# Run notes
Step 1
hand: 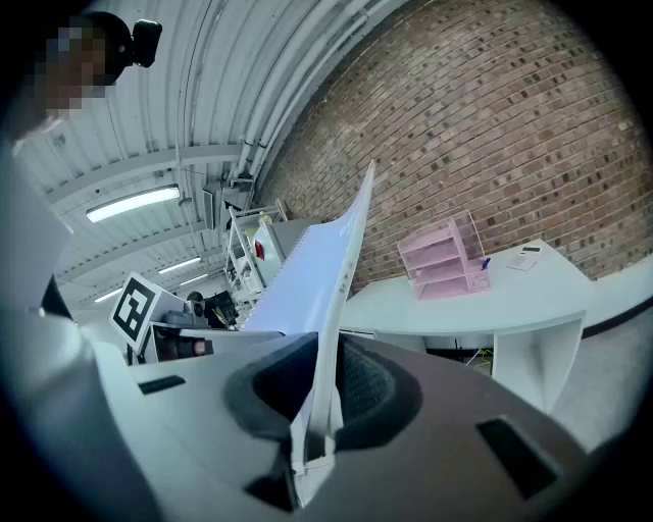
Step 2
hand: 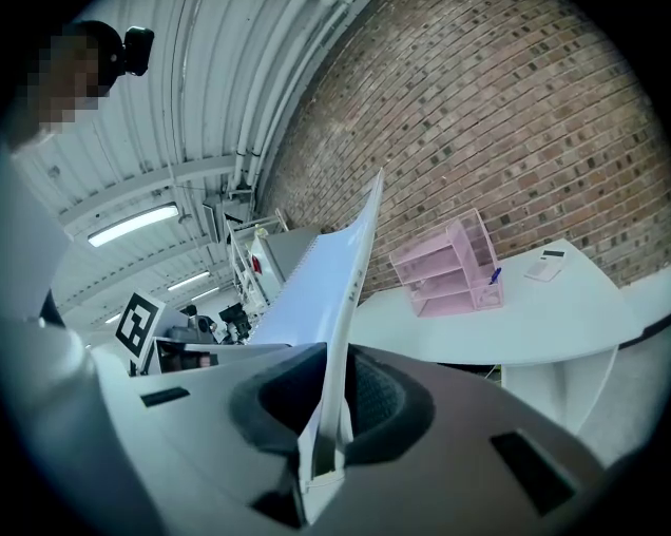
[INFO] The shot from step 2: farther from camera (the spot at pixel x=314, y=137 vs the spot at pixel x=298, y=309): the spot at pixel x=314, y=137
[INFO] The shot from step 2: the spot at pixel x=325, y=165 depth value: 1.12 m
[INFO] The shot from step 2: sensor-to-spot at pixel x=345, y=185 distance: 1.07 m
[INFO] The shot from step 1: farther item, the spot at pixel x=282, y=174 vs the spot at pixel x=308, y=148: the spot at pixel x=282, y=174
